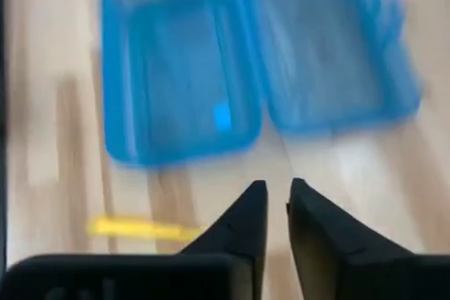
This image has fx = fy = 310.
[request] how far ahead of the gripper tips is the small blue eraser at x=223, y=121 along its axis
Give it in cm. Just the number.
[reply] 19.6
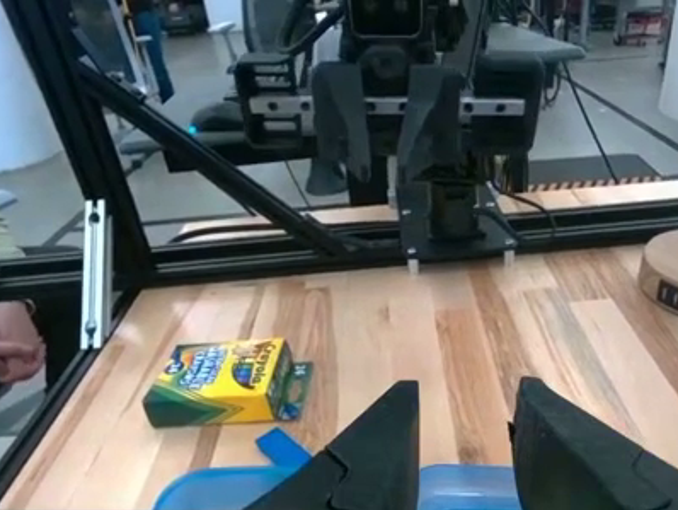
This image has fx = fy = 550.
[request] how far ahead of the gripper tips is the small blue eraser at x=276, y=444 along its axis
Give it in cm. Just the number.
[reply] 24.9
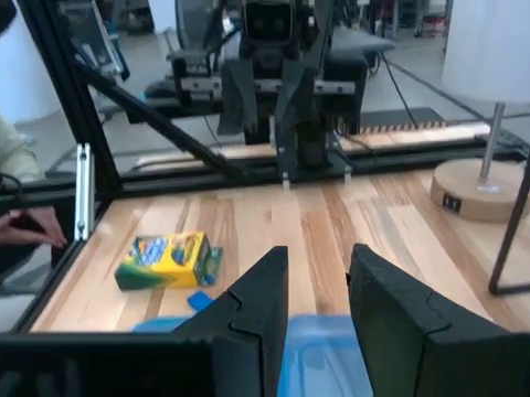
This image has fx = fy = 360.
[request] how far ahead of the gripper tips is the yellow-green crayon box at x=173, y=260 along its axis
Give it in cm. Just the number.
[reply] 28.5
